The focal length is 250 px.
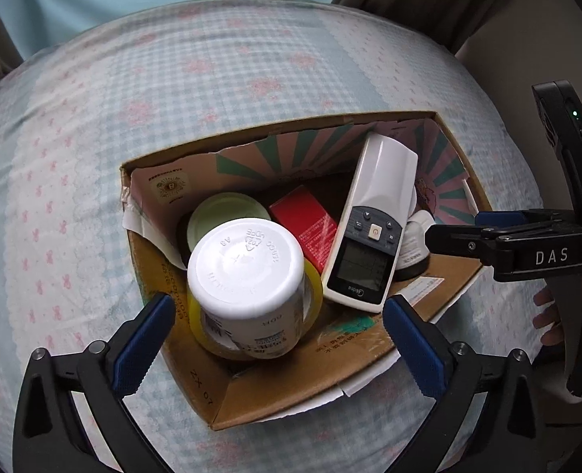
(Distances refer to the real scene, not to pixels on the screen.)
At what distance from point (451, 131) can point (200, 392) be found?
548 millimetres

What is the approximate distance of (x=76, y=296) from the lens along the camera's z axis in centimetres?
17.7

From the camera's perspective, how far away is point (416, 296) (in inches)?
7.38

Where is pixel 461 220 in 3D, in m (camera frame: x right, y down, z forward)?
(0.207, -0.017, 0.246)

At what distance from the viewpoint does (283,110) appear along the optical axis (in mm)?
292

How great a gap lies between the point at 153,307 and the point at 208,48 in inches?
15.74

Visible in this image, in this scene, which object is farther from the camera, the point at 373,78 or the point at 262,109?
the point at 373,78

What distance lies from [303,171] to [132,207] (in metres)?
0.16

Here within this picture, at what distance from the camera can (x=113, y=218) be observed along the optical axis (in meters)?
0.21

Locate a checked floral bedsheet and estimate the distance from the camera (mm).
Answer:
[160,101], 256 mm

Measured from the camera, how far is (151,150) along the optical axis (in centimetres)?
23.7

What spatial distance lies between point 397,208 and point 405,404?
231 millimetres

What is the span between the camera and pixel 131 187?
0.13 meters

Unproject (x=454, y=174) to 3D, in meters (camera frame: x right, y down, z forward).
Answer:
(0.191, -0.069, 0.234)

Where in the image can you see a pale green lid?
[220,217]

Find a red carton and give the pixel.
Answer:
[306, 229]

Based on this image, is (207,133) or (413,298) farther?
(207,133)

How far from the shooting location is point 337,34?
385mm

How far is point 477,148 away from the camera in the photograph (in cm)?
39.9

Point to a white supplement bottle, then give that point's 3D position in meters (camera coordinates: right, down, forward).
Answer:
(246, 289), at (-0.018, 0.022, 0.098)

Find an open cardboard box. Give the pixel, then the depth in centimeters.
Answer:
(300, 385), 13.3 centimeters

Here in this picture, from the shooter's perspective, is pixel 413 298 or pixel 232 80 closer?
pixel 413 298

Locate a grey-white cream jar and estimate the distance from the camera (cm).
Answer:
(414, 245), 21.8 cm
